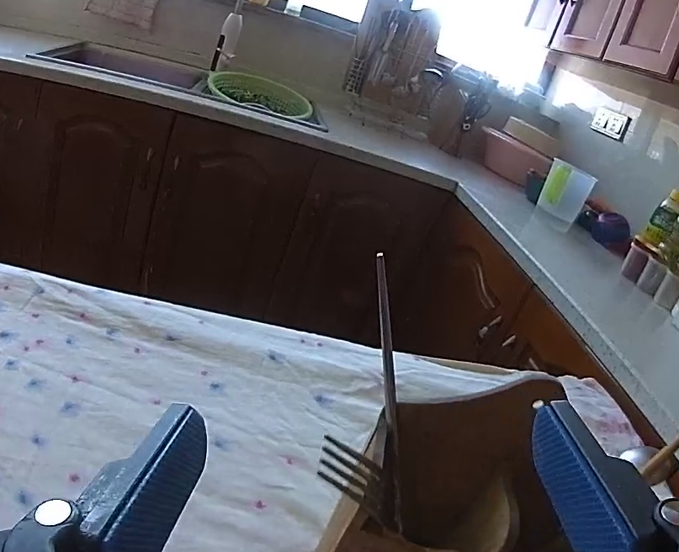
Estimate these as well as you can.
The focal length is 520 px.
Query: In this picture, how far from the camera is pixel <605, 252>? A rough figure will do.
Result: ~1.2 metres
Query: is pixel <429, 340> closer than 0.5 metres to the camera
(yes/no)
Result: no
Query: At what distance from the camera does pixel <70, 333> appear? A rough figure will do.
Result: ~0.4 metres
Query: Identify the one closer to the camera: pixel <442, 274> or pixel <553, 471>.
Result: pixel <553, 471>
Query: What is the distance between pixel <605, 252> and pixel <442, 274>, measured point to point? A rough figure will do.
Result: ~0.4 metres
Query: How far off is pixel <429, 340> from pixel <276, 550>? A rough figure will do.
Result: ~1.0 metres
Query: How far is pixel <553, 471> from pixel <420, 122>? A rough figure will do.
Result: ~1.6 metres
